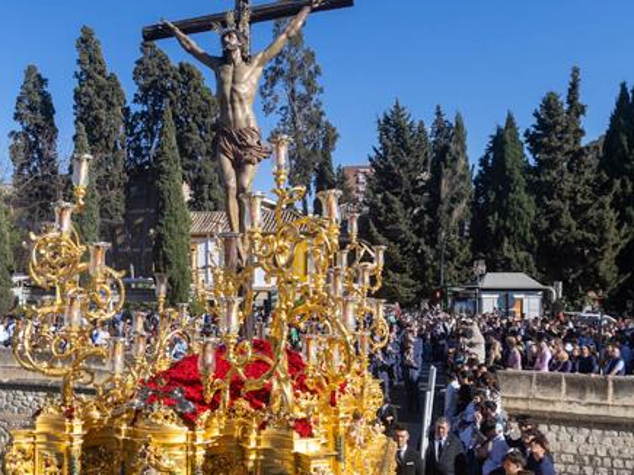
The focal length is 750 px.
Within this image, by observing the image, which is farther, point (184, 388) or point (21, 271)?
point (21, 271)

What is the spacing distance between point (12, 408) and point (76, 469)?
54.4 ft

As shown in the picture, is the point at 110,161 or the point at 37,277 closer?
the point at 37,277

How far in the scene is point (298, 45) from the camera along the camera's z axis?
43.4 meters

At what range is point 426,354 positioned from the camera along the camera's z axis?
22.5 metres

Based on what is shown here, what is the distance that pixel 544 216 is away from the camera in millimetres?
38803

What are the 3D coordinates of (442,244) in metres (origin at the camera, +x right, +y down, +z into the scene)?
(6.48, 0.46, 42.03)

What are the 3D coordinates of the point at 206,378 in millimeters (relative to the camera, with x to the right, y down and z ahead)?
(-690, 871, 4522)

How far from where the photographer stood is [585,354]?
19.2 m

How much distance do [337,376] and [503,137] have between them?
40547mm

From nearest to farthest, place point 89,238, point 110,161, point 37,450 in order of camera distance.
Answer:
point 37,450 → point 89,238 → point 110,161

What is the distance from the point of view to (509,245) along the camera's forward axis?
41581 millimetres

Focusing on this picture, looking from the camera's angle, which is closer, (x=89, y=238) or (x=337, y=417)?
(x=337, y=417)

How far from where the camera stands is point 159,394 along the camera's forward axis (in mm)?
4288

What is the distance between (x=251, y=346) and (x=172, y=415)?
2.85 feet

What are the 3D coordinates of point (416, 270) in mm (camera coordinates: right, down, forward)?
(5237, 1910, 42814)

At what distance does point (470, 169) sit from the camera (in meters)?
47.5

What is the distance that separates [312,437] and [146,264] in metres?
38.0

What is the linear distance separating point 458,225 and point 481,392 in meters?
32.4

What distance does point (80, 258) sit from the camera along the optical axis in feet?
14.5

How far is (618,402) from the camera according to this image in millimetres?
15920

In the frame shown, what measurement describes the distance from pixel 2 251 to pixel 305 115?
18722 millimetres

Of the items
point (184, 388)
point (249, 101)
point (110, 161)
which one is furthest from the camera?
point (110, 161)
